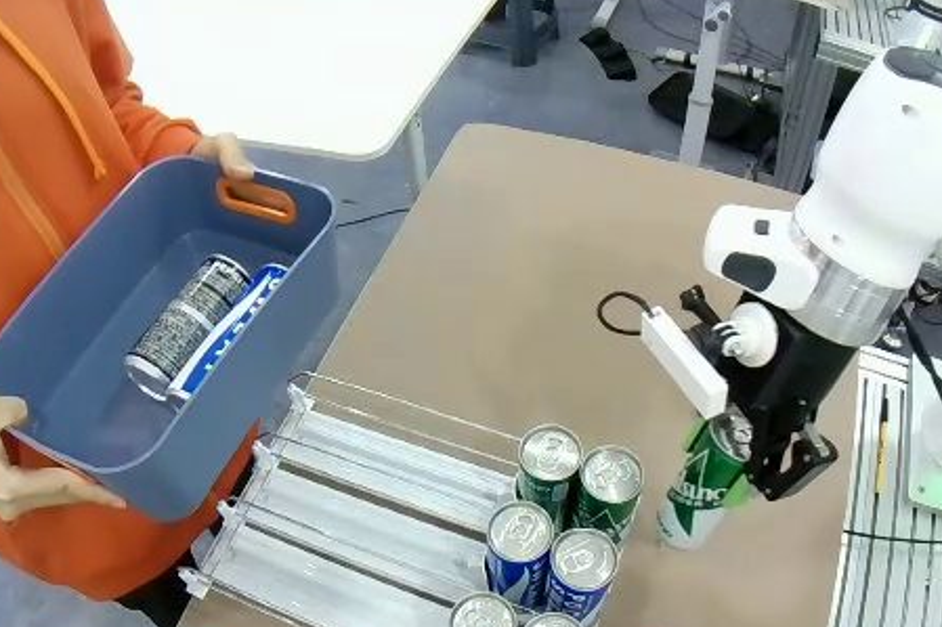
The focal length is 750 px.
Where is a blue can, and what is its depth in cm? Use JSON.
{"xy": [519, 533], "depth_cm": 57.0}
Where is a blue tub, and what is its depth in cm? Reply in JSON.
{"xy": [57, 355], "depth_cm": 56.6}
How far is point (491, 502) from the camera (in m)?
0.734
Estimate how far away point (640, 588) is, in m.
0.683
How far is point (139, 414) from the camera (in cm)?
58.9
